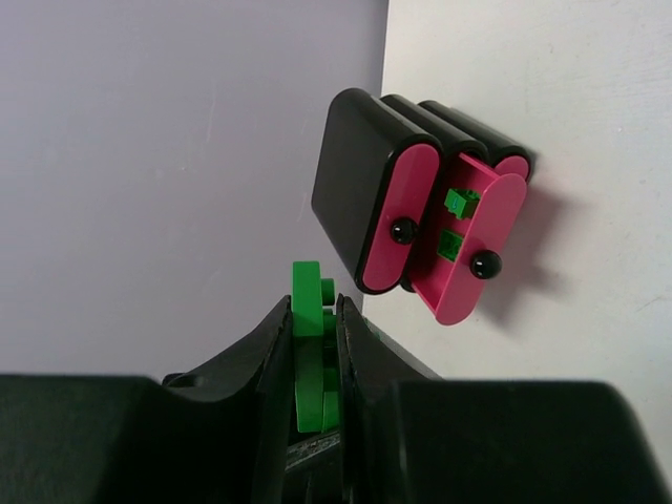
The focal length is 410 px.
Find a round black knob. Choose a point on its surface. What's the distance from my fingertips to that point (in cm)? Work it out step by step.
Where the fingertips would meet: pixel (318, 304), depth ≈ 14.9 cm
Round black knob: pixel (400, 230), depth ≈ 43.1 cm
Forward = object depth - fingertip depth = 43.1 - 14.9 = 28.2 cm
Right of the fingertips ≈ 7.3 cm
Down from the fingertips ≈ -4.6 cm
Total distance = √(forward² + right² + down²) = √(28.2² + 7.3² + (-4.6)²) = 29.5 cm
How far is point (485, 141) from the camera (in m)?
0.454
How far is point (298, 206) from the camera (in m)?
0.829
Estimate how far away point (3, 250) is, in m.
0.663
